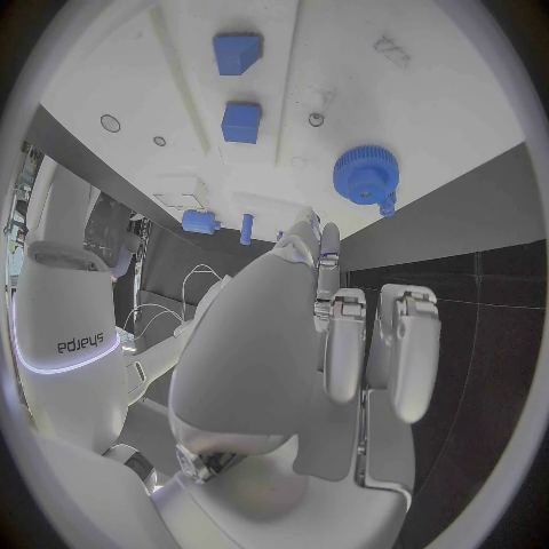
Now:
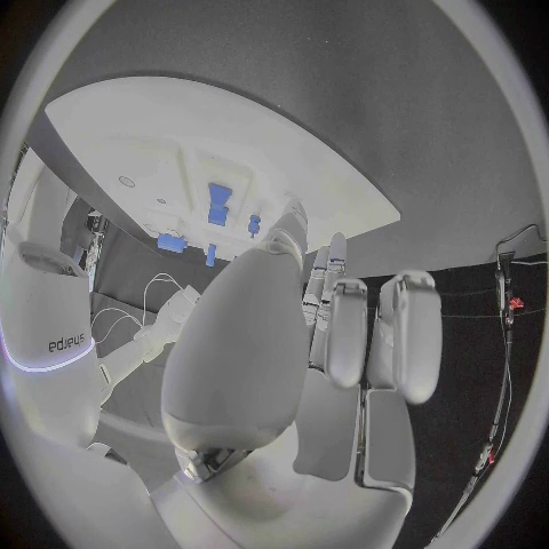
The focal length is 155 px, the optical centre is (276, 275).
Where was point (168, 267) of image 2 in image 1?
[208, 258]
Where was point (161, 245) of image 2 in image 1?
[187, 226]
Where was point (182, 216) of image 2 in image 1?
[200, 173]
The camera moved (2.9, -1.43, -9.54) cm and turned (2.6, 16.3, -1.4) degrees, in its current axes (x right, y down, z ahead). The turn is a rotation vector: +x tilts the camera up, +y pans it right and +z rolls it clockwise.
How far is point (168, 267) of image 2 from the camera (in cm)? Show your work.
Match in image 1: (208, 258)
Lens distortion: too large to triangulate
Depth by eye ~ 94.8 cm
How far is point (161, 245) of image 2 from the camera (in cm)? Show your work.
Match in image 1: (187, 226)
Lens distortion: too large to triangulate
Depth by eye ~ 29.4 cm
